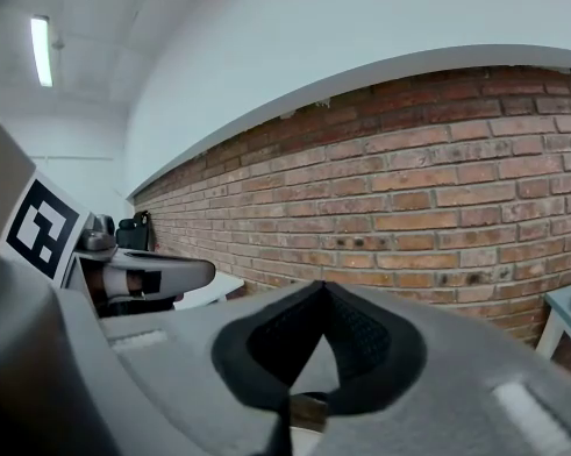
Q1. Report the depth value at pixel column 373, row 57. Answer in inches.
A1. Pixel column 373, row 57 appears at a camera distance of 9.8in.

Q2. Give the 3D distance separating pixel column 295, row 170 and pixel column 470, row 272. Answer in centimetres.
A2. As the crow flies, pixel column 295, row 170 to pixel column 470, row 272 is 64.4cm.

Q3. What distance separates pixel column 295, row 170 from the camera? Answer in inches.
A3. Pixel column 295, row 170 lies at roughly 23.6in from the camera.

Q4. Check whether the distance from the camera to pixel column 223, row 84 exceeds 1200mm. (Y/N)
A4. N.

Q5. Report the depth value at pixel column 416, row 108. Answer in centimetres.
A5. Along the camera's viewing axis, pixel column 416, row 108 is 32.2cm out.

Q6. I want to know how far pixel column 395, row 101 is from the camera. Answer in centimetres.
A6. Measured from the camera, pixel column 395, row 101 is 35.0cm away.

